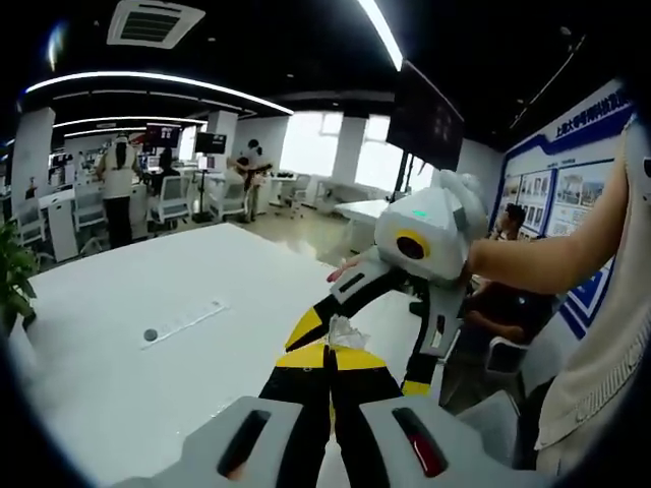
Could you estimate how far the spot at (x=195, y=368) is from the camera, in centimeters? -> I'd estimate 31.2 centimeters.
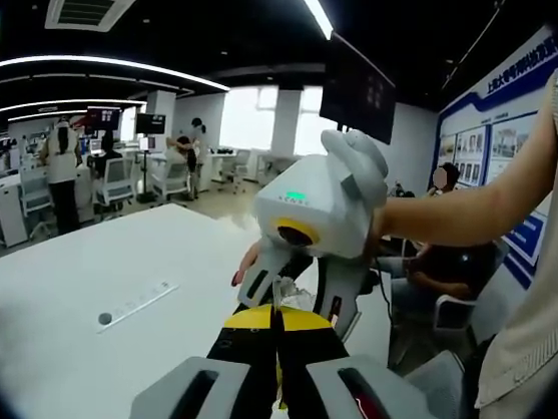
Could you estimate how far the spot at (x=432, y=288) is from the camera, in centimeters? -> I'd estimate 82.2 centimeters.
